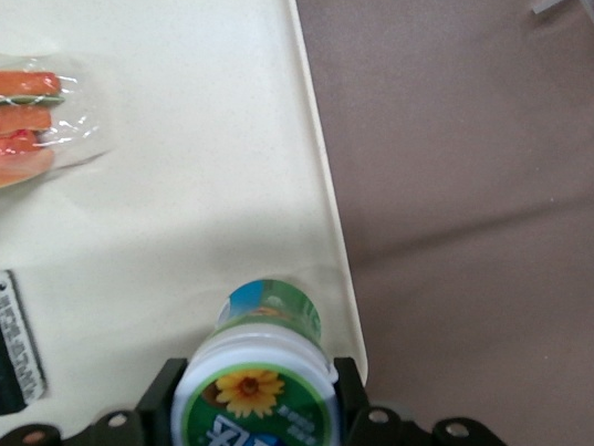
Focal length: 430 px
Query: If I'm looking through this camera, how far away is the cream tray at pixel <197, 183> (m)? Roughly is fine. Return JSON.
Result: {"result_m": 0.22}
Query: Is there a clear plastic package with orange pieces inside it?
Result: Yes, a clear package with orange pieces is at the left side of the photo.
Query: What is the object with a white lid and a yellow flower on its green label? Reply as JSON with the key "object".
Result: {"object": "plastic container"}
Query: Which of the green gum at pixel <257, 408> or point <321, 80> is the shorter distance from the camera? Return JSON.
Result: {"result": "green gum at pixel <257, 408>"}
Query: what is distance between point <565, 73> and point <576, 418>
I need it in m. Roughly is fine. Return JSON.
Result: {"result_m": 0.19}
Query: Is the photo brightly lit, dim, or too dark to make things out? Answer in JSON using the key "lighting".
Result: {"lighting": "dim"}
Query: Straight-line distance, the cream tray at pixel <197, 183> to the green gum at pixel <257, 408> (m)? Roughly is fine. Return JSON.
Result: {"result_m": 0.13}
